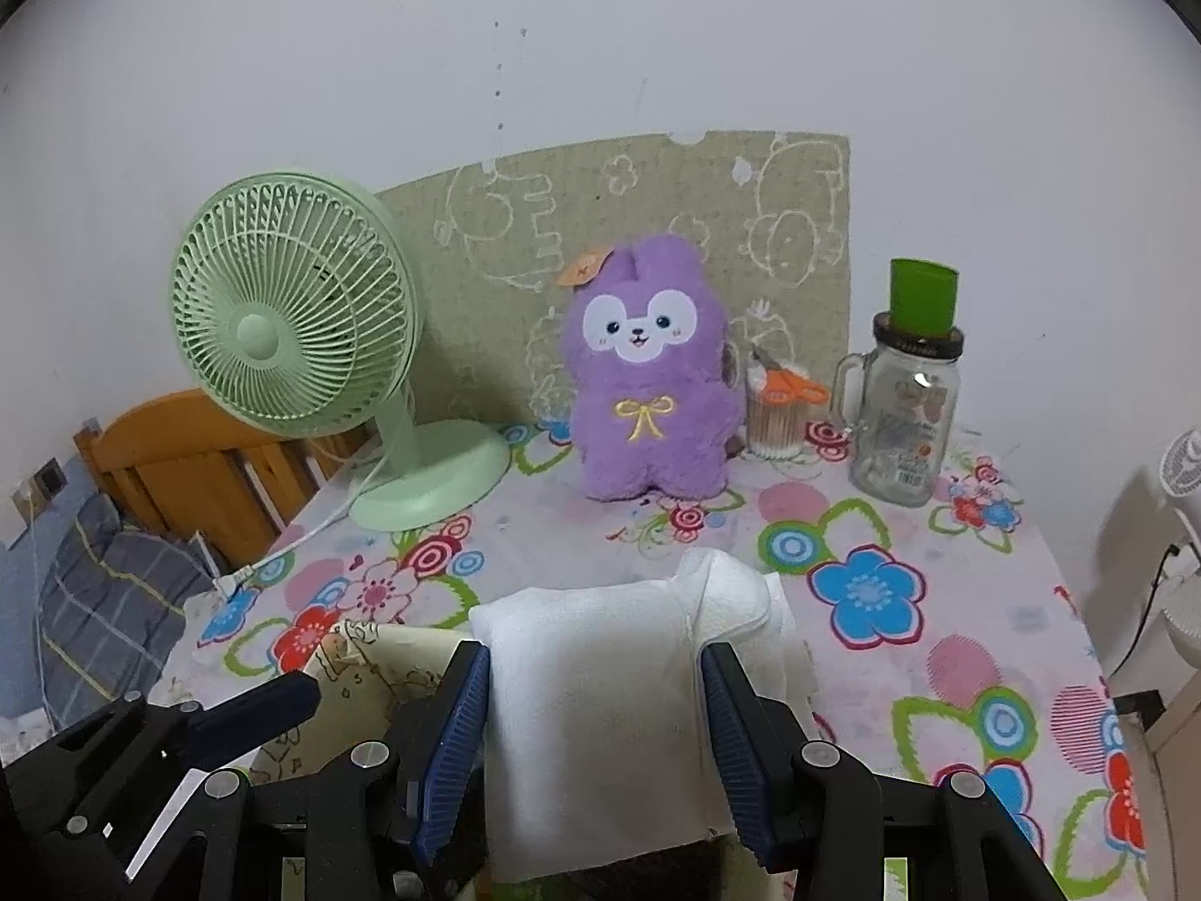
> Does the green fan come after or before the image centre in a right-to-left scan? Answer in JSON.
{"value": "after"}
> Suppose this photo were printed on window glass so it reads correctly from indoors. Seen from outdoors, is the green fan to the left or right of the purple plush? Answer in JSON.
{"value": "right"}
